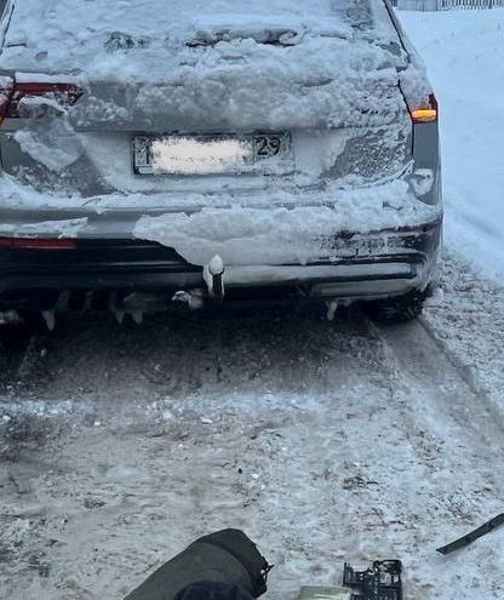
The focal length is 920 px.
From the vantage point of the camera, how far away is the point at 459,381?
367 cm

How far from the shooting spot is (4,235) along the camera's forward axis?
3277mm

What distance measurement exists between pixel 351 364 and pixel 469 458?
932 mm

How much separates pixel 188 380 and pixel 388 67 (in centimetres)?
146

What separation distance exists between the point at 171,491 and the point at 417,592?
85 cm

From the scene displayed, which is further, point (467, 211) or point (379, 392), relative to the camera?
point (467, 211)

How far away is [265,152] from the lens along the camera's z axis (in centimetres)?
338

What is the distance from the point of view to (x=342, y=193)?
341 centimetres

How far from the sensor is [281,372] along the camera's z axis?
3802 millimetres

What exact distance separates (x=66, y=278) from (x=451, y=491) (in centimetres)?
152

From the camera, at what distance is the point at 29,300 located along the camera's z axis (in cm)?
341

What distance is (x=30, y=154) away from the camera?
3.28 m

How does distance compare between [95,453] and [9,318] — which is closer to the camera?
[95,453]

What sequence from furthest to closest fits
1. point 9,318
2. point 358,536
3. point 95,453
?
point 9,318, point 95,453, point 358,536

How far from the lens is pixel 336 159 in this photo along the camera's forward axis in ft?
11.2

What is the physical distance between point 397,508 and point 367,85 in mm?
1564

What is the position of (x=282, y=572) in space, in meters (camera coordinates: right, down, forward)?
(0.08, 0.72, 2.45)

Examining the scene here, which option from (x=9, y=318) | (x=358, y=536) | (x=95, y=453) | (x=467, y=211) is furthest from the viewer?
(x=467, y=211)

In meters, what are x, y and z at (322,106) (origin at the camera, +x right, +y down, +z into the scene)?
(0.26, -0.71, 3.34)

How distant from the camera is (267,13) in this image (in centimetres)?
354

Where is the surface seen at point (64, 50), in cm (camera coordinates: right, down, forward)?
(-68, -90, 332)

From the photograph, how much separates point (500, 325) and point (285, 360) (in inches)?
42.1
